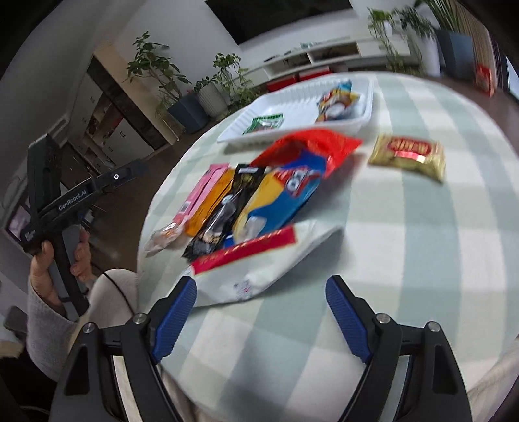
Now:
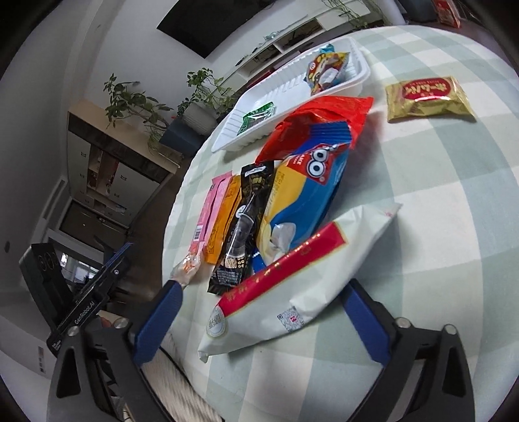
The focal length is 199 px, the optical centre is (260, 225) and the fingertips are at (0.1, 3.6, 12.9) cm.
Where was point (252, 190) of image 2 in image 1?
[241, 185]
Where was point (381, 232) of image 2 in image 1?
[319, 241]
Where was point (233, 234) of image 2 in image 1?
[215, 215]
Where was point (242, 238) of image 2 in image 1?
[222, 220]
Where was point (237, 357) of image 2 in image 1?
[193, 315]
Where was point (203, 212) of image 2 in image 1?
[194, 191]
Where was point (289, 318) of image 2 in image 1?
[242, 289]
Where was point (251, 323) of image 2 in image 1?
[212, 286]
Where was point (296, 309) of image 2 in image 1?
[249, 283]
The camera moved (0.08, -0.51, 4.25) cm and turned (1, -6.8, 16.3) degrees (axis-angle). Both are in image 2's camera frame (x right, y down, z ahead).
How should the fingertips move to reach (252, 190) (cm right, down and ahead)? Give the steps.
Same point in image 1: (241, 185)
Lens distortion: small
Without the rotation = (241, 185) rotated by (-1, 6.8, -16.3) degrees = (255, 192)
Parallax in x = 255 - 252 = 3 px, too small to triangulate
Estimated depth ≈ 20.6 cm
Right of the camera = (x - centre x) · depth / focal length = (252 - 260) · 20.6 / 199 = -0.8 cm
Down from the camera = (y - centre y) · depth / focal length = (190 - 225) · 20.6 / 199 = -3.6 cm
From the fingertips = (right, down, depth) - fingertips = (-0.8, -3.6, 20.6) - (0.1, 3.6, 12.9) = (-0.9, -7.2, 7.7) cm
Between the fingers? no
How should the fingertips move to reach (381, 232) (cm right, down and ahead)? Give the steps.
Same point in image 1: (319, 241)
Lens distortion: too large to triangulate
Estimated depth ≈ 8.8 cm
Right of the camera ≈ 6.2 cm
Down from the camera ≈ 0.3 cm
From the fingertips = (right, down, depth) - fingertips = (6.2, 0.3, 8.8) - (0.1, 3.6, 12.9) = (6.1, -3.3, -4.1) cm
Between the fingers? no
